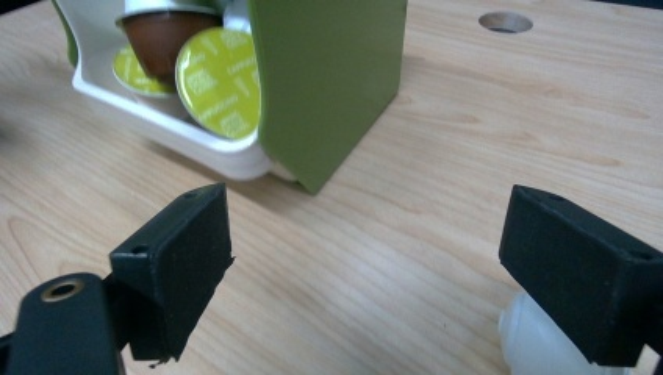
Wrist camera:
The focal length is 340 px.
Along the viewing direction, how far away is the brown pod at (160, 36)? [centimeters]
15.6 centimeters
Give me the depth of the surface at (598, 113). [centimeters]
23.4 centimeters
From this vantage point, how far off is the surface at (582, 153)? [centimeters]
21.0 centimeters
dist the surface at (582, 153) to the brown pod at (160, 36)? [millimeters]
246 millimeters
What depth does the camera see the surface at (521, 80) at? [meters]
0.266 meters
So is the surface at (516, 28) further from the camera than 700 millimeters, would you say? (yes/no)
No
